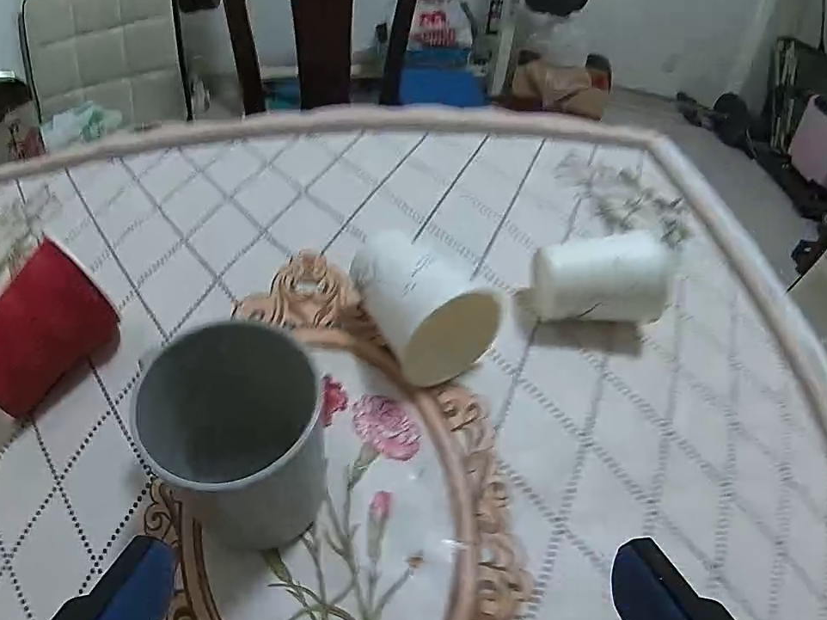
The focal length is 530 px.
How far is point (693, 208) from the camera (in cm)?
49.9
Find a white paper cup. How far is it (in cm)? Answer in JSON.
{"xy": [426, 308], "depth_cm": 29.4}
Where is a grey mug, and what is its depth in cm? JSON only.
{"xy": [230, 397], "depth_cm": 26.0}
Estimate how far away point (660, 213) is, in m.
0.482
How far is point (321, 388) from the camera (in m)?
0.220
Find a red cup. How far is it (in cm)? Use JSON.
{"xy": [49, 320], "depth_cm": 28.2}
